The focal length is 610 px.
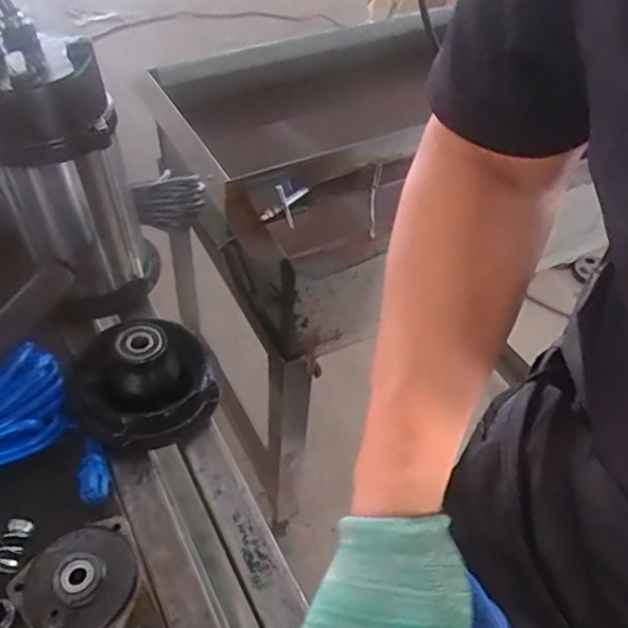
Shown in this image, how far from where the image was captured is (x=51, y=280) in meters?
0.589

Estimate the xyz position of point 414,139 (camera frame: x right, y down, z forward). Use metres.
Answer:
(0.141, -0.246, 0.871)

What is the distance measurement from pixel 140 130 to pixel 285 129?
29.5cm

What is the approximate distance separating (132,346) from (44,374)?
9.2cm

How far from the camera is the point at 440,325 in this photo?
1.178ft

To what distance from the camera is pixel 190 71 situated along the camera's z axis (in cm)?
110.5

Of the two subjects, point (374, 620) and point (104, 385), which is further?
point (104, 385)

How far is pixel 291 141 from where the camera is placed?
128.4 centimetres

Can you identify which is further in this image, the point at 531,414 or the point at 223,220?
the point at 223,220

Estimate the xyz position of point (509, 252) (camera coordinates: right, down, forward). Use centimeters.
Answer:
(11.5, -3.6, 36.7)

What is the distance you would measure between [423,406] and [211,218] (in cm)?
62.2

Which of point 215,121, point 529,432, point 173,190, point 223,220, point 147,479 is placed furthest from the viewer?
point 215,121

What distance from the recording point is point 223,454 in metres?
0.555

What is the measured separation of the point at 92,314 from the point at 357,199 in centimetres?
38.7

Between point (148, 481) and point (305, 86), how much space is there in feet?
3.091

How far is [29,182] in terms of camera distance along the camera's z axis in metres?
0.535

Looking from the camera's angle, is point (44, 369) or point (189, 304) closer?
point (44, 369)

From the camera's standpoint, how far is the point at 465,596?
0.310m

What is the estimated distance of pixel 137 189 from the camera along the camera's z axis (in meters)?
0.719

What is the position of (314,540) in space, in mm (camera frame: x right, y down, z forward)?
(-1, 510, 1372)

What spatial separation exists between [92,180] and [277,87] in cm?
74.8

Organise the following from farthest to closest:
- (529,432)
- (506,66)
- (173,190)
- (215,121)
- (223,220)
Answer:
(215,121) > (223,220) > (173,190) > (529,432) > (506,66)

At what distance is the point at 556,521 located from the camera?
44.0 cm
